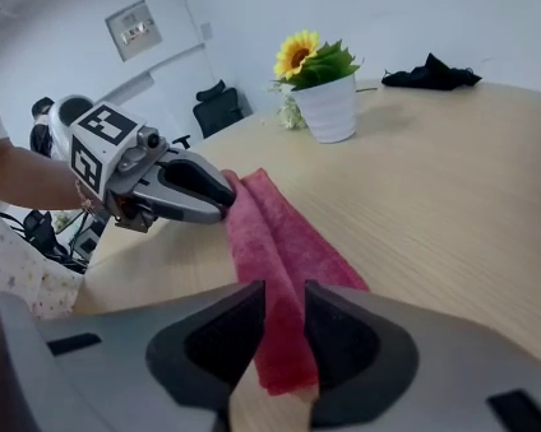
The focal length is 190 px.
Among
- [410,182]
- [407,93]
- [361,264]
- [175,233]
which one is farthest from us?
[407,93]

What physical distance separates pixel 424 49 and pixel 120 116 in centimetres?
73.2

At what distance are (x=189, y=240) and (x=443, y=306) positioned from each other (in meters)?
0.270

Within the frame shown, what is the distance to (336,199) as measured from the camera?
0.202 meters

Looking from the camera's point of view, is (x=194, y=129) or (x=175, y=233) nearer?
(x=175, y=233)

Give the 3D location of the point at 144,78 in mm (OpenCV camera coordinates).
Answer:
(-1383, -1405, 1560)

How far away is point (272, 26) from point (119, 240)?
1.219 m

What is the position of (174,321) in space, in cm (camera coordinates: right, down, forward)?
(-3.3, 3.7, 6.1)

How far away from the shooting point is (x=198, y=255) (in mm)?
223

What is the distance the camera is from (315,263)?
6.07 inches

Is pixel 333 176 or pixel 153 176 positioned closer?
pixel 153 176

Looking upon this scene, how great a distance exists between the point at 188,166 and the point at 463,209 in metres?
0.302

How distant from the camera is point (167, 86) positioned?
66.48 inches

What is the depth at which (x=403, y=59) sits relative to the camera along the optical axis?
1.323 feet

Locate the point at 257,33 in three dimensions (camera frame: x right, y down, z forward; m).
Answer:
(-0.112, -1.163, 0.921)

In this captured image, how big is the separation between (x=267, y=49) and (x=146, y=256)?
4.316 feet

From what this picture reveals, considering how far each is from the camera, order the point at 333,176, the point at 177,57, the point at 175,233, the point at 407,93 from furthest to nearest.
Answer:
the point at 177,57 → the point at 407,93 → the point at 175,233 → the point at 333,176

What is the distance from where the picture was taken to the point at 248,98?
5.627 ft

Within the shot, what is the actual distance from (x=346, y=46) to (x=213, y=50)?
5.801 feet

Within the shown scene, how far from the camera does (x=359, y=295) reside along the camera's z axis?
0.088m

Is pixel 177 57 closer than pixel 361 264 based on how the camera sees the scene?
No

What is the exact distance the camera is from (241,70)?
1.450 meters

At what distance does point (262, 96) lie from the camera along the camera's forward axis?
1.448 metres
